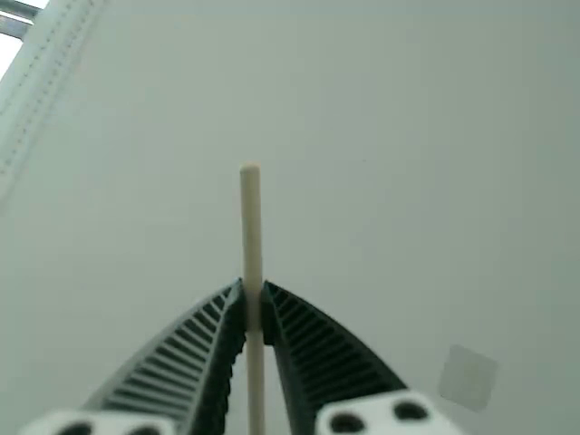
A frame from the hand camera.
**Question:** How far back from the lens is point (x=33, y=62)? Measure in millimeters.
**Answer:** From where the picture was taken, point (x=33, y=62) is about 522 millimeters away.

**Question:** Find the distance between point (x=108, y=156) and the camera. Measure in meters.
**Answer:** Point (x=108, y=156) has a depth from the camera of 0.500 meters.

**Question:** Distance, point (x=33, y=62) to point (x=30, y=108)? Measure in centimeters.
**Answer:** The straight-line distance between point (x=33, y=62) and point (x=30, y=108) is 6.4 centimeters.

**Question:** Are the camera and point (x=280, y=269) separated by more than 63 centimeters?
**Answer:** no

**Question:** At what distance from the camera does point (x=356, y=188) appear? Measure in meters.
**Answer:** The distance from the camera to point (x=356, y=188) is 0.503 meters.

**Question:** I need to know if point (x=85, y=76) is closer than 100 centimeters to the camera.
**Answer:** yes

